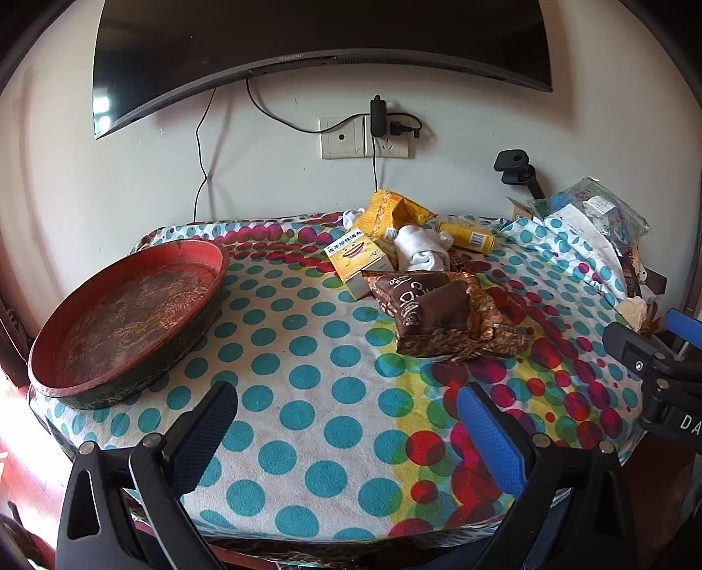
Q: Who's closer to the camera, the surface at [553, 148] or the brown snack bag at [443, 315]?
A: Of the two, the surface at [553, 148] and the brown snack bag at [443, 315], the one nearest the camera is the brown snack bag at [443, 315].
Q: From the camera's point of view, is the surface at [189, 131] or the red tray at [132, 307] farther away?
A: In this photo, of the red tray at [132, 307] and the surface at [189, 131], the more distant one is the surface at [189, 131].
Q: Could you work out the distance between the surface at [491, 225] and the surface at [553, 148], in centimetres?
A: The segment joining the surface at [491, 225] and the surface at [553, 148] has a length of 29.1 cm.
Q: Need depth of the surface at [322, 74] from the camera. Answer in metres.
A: The camera is separated from the surface at [322, 74] by 0.377 m.
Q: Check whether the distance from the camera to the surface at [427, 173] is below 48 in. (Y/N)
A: Y
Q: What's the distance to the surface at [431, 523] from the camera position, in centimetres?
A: The z-distance from the camera to the surface at [431, 523] is 10.7 cm.
